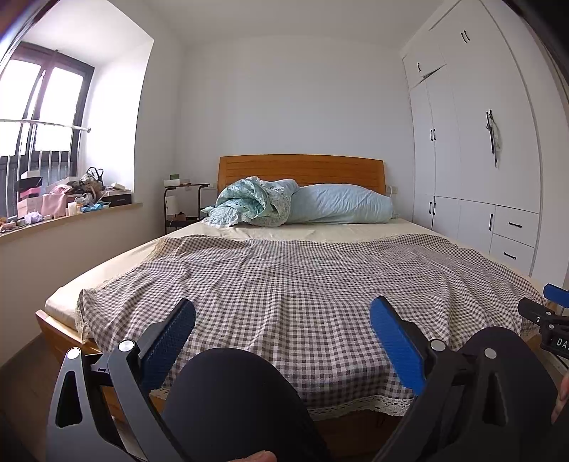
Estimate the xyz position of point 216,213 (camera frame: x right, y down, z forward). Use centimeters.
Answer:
(-44.8, -17.7, 146.3)

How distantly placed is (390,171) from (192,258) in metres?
2.251

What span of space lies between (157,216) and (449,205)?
2784 millimetres

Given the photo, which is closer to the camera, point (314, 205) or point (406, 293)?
point (406, 293)

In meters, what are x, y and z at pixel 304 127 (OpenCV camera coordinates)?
(0.245, -1.185, 2.110)

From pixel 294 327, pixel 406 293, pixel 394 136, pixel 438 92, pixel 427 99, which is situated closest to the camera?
pixel 294 327

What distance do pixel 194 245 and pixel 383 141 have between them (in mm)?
2252

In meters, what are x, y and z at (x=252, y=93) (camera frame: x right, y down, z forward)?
(-0.324, -1.617, 2.039)

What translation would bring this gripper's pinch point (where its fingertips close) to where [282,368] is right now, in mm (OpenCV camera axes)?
(1, 153, 149)

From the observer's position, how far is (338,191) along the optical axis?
1604 millimetres

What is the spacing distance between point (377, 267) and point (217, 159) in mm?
2059

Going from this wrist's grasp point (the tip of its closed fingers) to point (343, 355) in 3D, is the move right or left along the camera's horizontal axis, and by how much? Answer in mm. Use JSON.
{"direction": "right", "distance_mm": 94}

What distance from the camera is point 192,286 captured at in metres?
0.516

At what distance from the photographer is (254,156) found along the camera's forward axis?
2.138m

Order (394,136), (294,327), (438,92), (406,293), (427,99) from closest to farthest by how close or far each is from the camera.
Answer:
(294,327)
(406,293)
(438,92)
(427,99)
(394,136)

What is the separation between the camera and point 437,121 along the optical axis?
152.5cm

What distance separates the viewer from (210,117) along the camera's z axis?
2103 millimetres

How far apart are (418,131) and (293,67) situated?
1.603 meters

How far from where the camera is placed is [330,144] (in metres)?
2.137

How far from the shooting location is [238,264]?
0.670 metres

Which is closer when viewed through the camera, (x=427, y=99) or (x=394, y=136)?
(x=427, y=99)

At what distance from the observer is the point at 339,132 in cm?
210.4

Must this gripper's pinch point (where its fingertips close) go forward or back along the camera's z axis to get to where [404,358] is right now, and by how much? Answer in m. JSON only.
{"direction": "back", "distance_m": 0.059}

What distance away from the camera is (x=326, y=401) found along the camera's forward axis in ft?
0.827

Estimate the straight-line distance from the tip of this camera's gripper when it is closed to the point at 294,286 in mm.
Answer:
420

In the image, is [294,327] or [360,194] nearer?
[294,327]

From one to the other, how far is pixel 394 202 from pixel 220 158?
1984 millimetres
